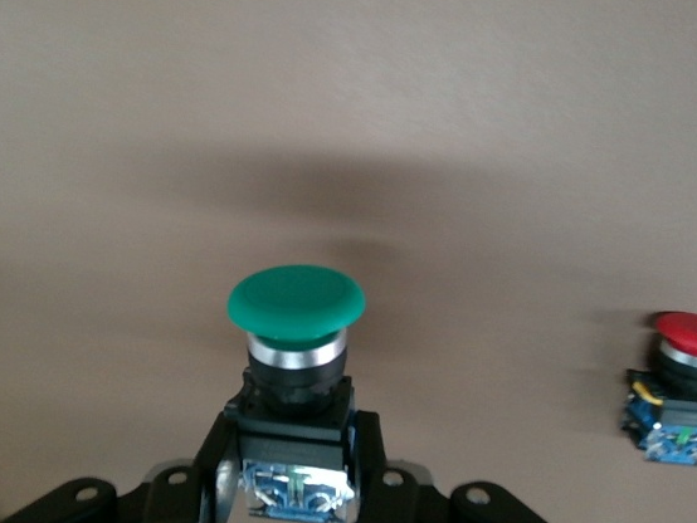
<question>Tell me the distance from the camera to the point at (136, 59). Answer in a sentence.</question>
<answer>It's 10.1 inches away.</answer>
<question>I want to know how far the green-capped button at (296, 303) is from the camera. Tell me briefly.</question>
<answer>Maybe 5.5 inches.</answer>
<question>please estimate depth for the red-capped button at (687, 390)
Answer in a sentence.</question>
<answer>It's 10.2 inches away.</answer>
<question>For this image, determine the depth of the point at (162, 473). Answer in a sentence.</question>
<answer>Its depth is about 4.6 inches.</answer>
